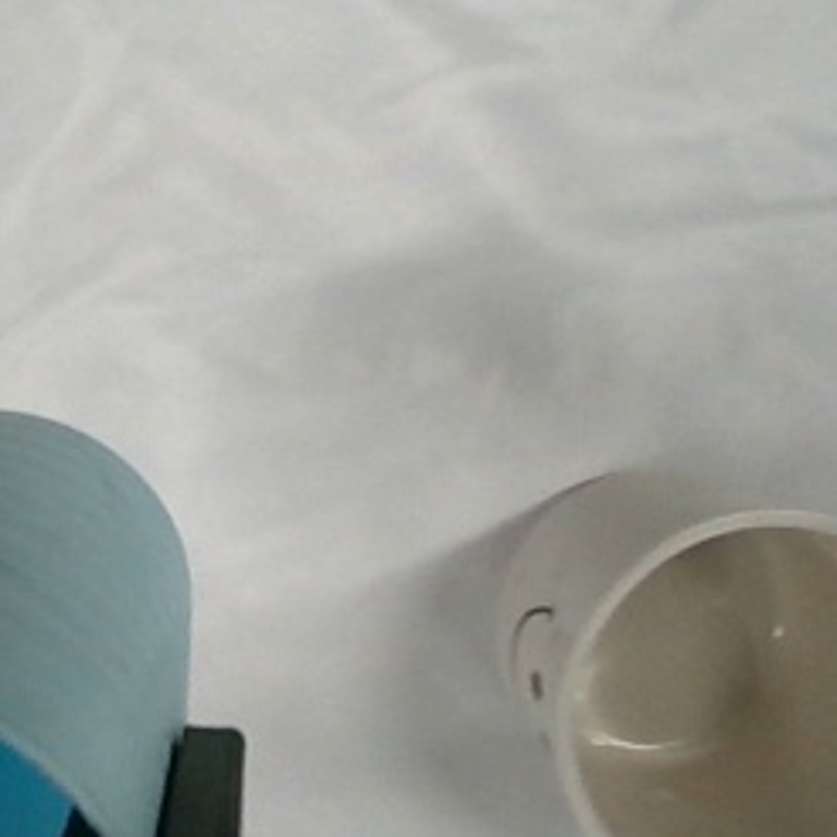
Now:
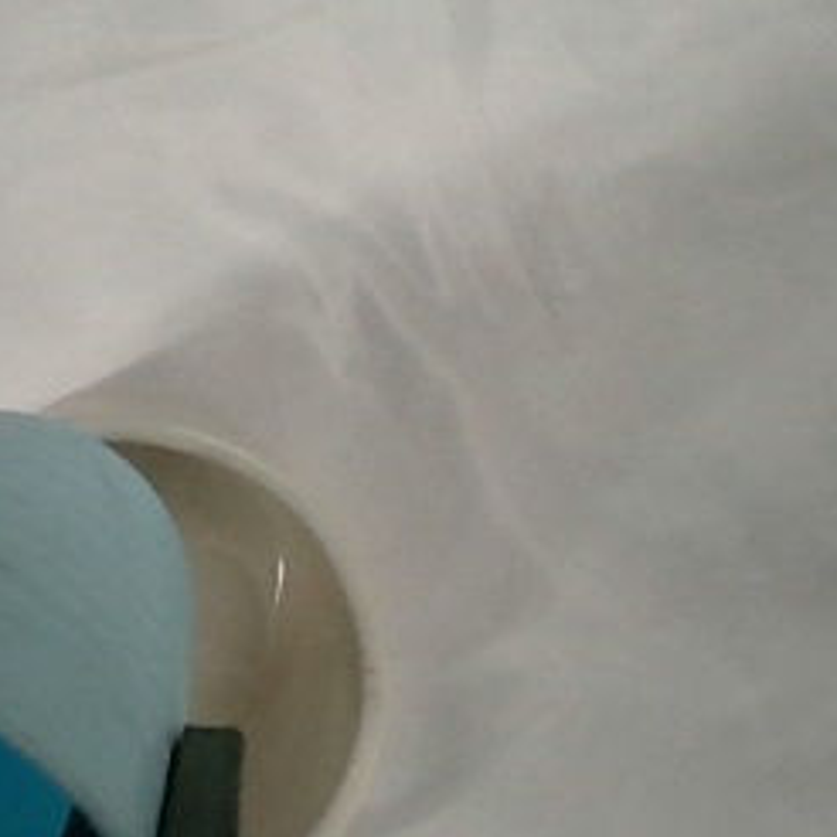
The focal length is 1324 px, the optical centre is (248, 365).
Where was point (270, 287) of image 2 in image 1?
[816, 405]
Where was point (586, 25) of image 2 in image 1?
out of view
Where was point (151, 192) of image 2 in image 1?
[738, 313]
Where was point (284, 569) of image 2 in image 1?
[781, 633]
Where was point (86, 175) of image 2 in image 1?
[690, 292]
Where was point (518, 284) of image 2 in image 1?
out of view
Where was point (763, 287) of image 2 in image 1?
out of view
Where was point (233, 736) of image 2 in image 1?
on the gripper
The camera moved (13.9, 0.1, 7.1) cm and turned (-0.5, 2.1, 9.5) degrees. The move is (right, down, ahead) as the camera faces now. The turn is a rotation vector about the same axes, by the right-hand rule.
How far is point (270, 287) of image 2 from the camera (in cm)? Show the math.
Match in image 1: (816, 405)
Lens distortion: small
With the camera's turn undone = (816, 405) rotated by (0.5, -2.1, -9.5) degrees = (758, 304)
Disparity in x = 758 - 270 = 488 px
Pixels from centre = 758 - 248 = 510 px
Depth = (focal length * move right - pixels from centre * move ahead) / disparity = (1324 * 13.9 - 510 * 7.1) / 488 = (18403.6 - 3621) / 488 = 14782.6 / 488 = 30.3 cm
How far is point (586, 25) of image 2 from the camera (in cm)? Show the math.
Match in image 1: out of view, so can't triangulate
Depth by eye: about 29.9 cm
